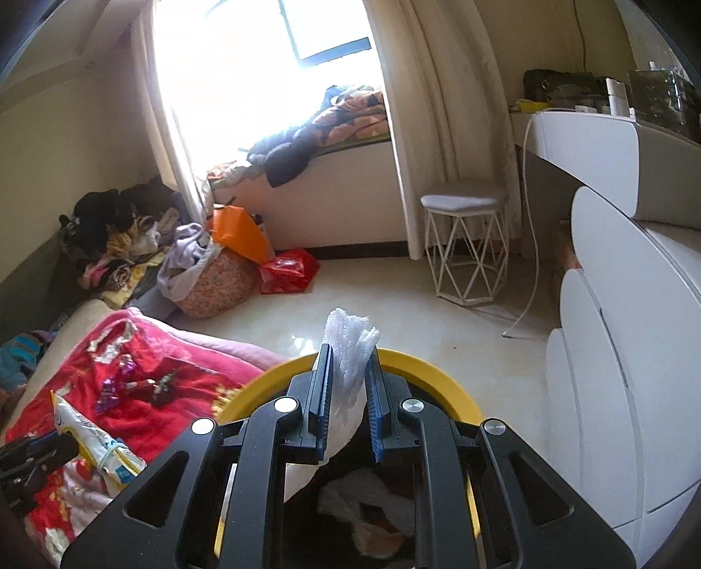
### Work out how far the bin at pixel (432, 377) is from the camera's viewpoint.
1. 0.05 meters
2. 0.03 meters
3. 0.11 meters
4. 0.24 meters
4. 0.24 meters

### Which is at less depth: point (358, 283) or the blanket at pixel (145, 381)?
1. the blanket at pixel (145, 381)
2. point (358, 283)
1. the blanket at pixel (145, 381)

### From the camera, how far is point (398, 379)?
1. 0.15 meters
2. 0.09 meters
3. 0.06 meters
4. 0.03 meters
2. 0.09 meters

### please estimate depth for point (238, 122)
1. 1.92 meters
2. 3.34 meters
1. 1.92 meters

